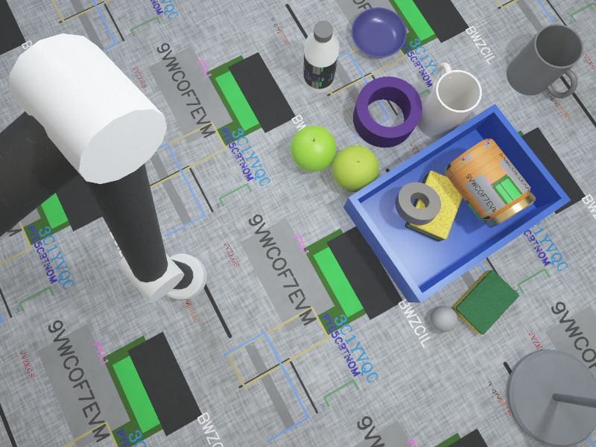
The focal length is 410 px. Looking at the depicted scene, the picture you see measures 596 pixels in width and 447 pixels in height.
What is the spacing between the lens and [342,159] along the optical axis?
689 millimetres

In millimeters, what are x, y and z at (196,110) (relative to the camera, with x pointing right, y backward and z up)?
(-191, -775, 213)

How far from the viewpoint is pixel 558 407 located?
66.5 centimetres

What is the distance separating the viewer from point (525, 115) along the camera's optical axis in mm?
773

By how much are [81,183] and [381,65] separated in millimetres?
602

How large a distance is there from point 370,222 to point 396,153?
17.5 cm

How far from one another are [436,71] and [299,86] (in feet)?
0.815

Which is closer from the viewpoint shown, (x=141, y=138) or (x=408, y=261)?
(x=141, y=138)

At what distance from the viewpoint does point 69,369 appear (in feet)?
2.273

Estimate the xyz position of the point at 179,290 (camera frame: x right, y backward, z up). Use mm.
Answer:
(-195, -681, -110)

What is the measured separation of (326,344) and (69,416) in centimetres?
44.0

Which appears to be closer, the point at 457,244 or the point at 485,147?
the point at 485,147

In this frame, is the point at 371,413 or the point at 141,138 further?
the point at 371,413

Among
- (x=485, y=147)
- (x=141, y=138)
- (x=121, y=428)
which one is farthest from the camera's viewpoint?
(x=121, y=428)

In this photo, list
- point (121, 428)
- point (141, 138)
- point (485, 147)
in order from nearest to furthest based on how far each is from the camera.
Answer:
1. point (141, 138)
2. point (485, 147)
3. point (121, 428)

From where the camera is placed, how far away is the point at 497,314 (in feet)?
2.243

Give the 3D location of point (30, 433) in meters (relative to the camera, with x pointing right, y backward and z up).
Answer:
(-0.438, -0.675, -0.345)

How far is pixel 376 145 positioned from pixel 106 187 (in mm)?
562

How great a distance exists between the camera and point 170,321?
0.707 metres

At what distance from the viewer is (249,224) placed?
737 millimetres

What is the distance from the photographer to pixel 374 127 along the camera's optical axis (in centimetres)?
71.8

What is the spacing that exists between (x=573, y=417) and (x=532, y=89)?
568 mm

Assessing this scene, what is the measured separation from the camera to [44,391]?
2.252 feet
